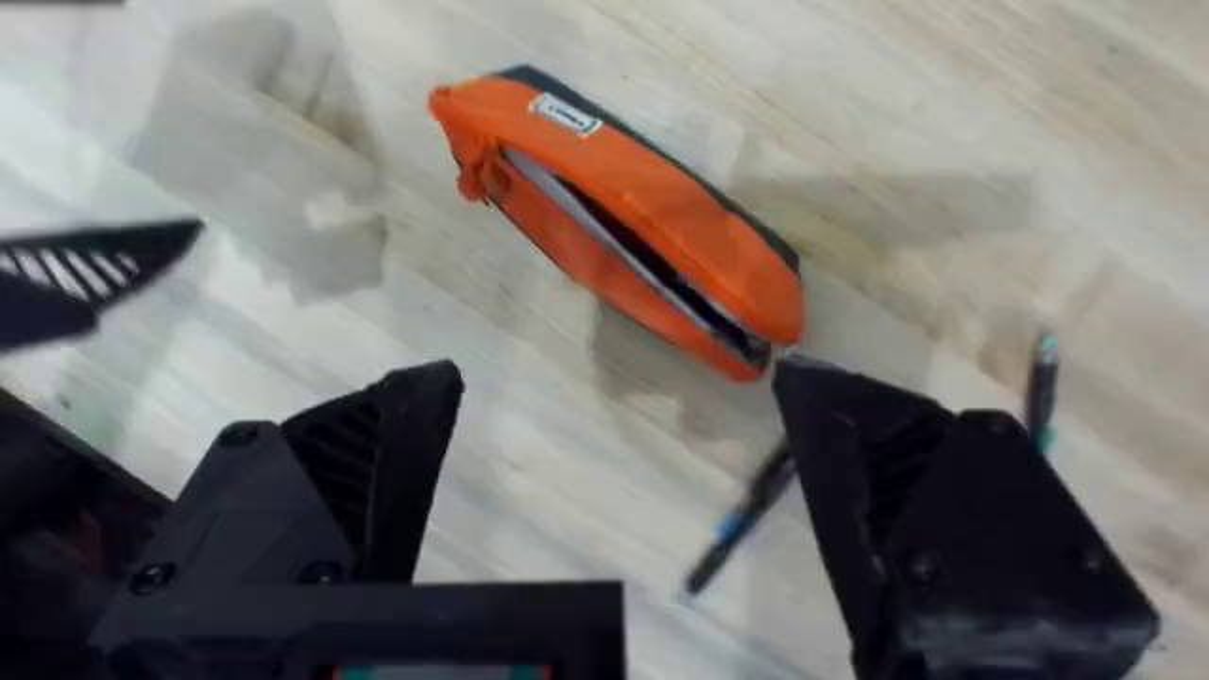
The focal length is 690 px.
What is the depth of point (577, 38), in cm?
40.9
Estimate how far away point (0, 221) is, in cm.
48.1
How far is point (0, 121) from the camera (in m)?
0.472
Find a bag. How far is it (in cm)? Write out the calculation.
Location: (624, 218)
Edges: (435, 88), (798, 340)
Span in the image = sqrt((798 - 435)**2 + (340 - 88)**2) = 442 px
Physical span ~ 22.6 cm
Distance = focal length * physical span / span in the image = 690 * 22.6 / 442 = 35.3 cm
